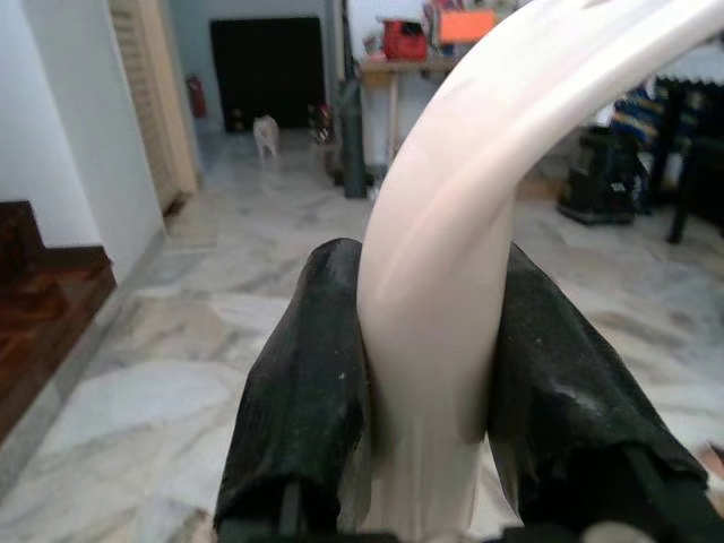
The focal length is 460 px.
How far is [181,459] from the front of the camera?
101.2 centimetres

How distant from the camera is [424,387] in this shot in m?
0.065

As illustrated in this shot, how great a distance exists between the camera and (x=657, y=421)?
0.211 ft

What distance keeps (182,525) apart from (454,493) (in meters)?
1.008

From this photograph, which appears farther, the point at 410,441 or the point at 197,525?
the point at 197,525

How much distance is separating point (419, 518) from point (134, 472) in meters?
1.117

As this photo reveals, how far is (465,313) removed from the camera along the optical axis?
0.061 m

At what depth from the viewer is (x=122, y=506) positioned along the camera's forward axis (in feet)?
3.040

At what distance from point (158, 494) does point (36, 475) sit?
0.284 meters

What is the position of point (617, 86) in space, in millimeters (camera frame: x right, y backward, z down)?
(40, -71, -28)

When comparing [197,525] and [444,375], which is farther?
[197,525]

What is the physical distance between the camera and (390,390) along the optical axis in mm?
64

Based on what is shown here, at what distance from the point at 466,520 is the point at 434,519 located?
1.6cm

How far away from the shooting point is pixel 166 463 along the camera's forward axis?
100.5cm

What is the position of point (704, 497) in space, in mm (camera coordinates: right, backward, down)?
(47, -63, 32)

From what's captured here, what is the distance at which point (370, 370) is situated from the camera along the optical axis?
62 millimetres

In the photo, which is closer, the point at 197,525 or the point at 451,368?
the point at 451,368

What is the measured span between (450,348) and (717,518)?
4.6 centimetres

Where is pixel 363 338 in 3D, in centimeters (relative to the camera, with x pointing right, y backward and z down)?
(0.0, -6.0, 1.0)

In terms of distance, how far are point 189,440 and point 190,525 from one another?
202mm

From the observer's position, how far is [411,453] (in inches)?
2.73
